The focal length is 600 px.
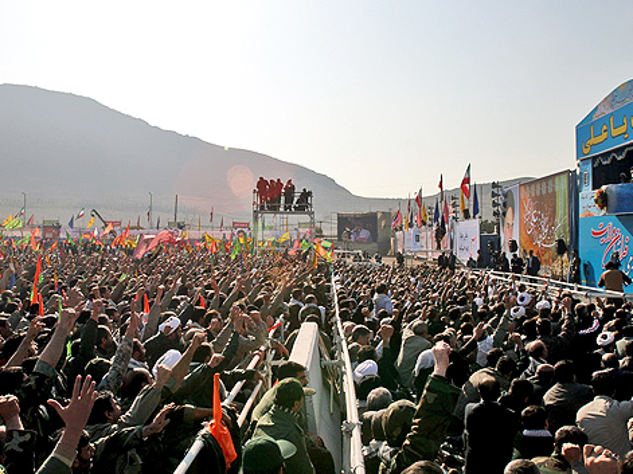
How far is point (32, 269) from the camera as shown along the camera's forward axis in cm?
1744

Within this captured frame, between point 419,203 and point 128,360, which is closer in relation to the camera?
point 128,360

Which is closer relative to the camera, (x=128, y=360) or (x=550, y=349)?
(x=128, y=360)

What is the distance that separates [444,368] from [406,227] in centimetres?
4366

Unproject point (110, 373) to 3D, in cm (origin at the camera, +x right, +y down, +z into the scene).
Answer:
(-163, 109, 465)

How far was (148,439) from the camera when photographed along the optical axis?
131 inches

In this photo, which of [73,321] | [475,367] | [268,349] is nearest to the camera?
[73,321]

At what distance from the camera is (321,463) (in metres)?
3.96

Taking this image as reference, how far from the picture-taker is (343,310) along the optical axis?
36.5 feet

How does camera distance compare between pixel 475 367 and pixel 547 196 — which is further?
pixel 547 196

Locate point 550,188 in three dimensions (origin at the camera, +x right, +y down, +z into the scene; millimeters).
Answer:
(9337, -1923, 24853)

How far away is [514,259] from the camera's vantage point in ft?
79.9

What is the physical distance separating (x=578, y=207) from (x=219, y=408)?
865 inches

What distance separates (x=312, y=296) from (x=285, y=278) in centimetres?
64

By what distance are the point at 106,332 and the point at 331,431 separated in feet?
8.34

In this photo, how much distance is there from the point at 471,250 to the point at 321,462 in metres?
26.1

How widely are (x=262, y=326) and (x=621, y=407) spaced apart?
358 centimetres

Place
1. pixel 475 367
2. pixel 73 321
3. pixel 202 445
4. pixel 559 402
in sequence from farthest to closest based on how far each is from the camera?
pixel 475 367 → pixel 559 402 → pixel 73 321 → pixel 202 445

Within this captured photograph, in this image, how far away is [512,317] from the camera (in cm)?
991

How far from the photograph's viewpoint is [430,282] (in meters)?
17.2

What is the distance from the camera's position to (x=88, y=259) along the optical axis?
2302 cm

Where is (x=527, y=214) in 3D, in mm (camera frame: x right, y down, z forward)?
(9199, -983, 27045)

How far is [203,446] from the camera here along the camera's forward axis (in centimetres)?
313
